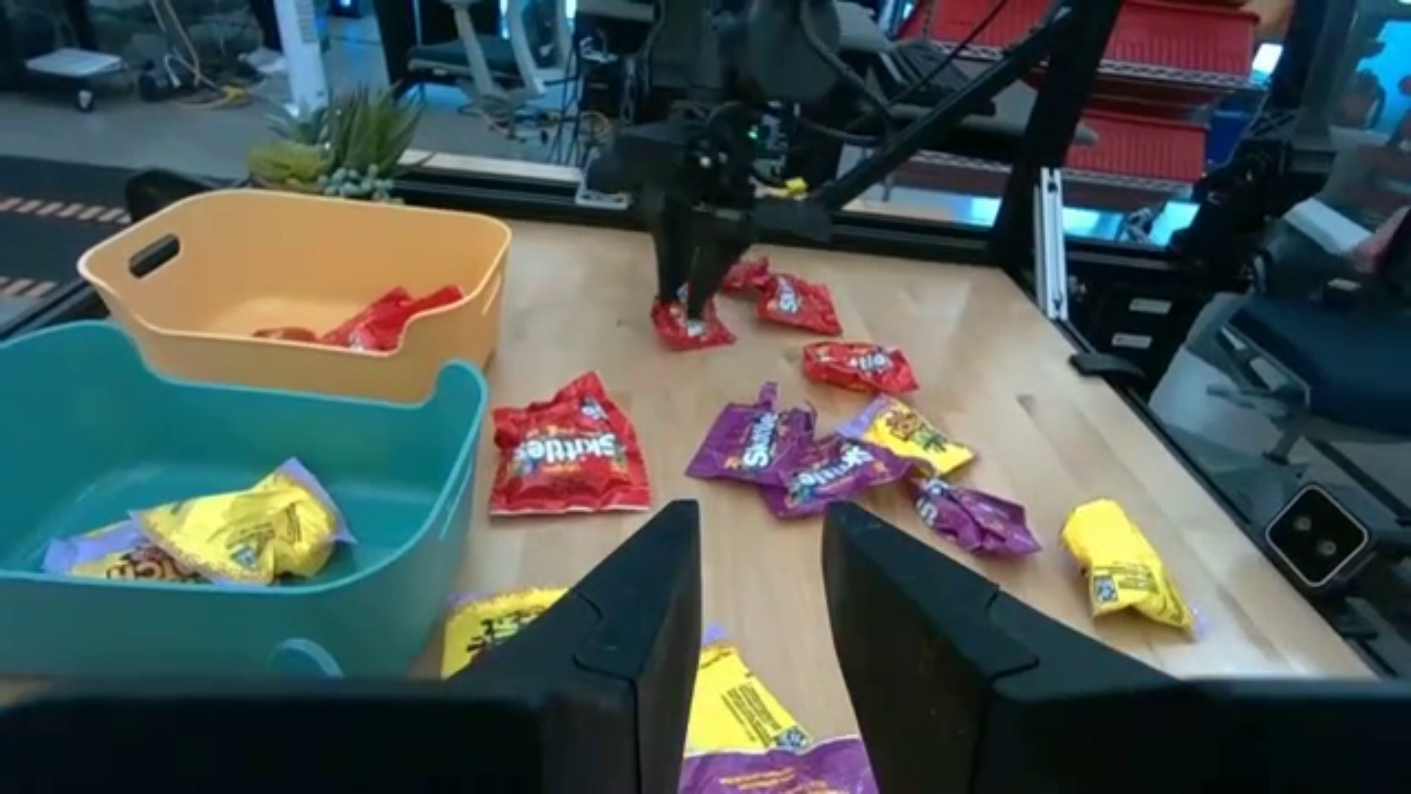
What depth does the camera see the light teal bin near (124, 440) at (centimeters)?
About 33.9cm
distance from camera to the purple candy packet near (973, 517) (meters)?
About 0.384m
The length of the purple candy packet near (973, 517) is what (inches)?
About 2.6in
